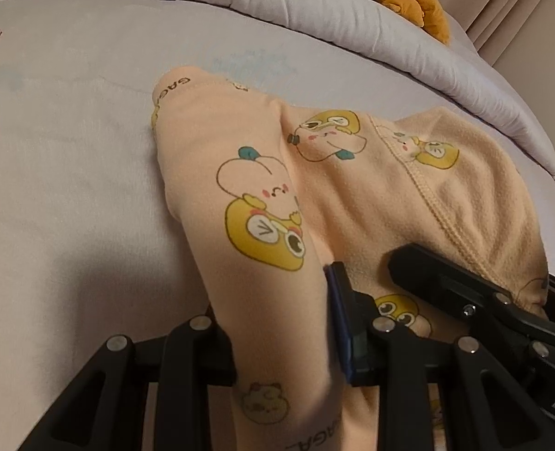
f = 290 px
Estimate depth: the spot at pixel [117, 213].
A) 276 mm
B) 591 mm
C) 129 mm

C

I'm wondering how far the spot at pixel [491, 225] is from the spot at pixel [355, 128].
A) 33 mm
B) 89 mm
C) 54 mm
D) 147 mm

B

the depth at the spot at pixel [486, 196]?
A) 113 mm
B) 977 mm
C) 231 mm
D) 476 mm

A

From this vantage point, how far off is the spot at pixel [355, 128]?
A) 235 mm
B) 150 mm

B

